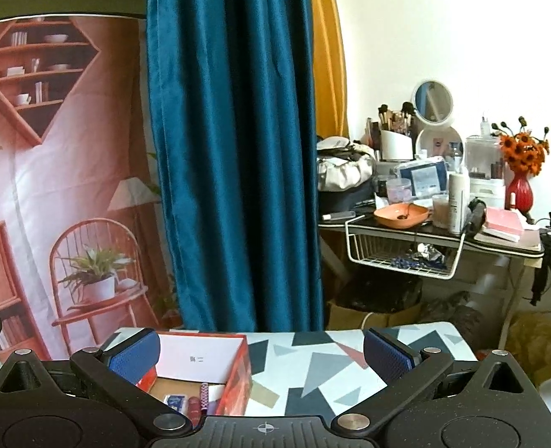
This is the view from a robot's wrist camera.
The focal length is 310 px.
Which is closer to the camera if you compare the point at (497, 283) and the point at (191, 68)?
The point at (191, 68)
Along the viewing direction, how far away is the point at (505, 111)?
Approx. 938 millimetres
Work out how far the point at (142, 295) is from the camera's viewpoint.
Approx. 1291 millimetres
How far back from the lens is the point at (323, 70)?
Approx. 1214 millimetres
The point at (118, 308) — depth?
Approx. 1189 millimetres
Can you tell how far the point at (136, 316) is from the camera?
Approx. 1261 millimetres
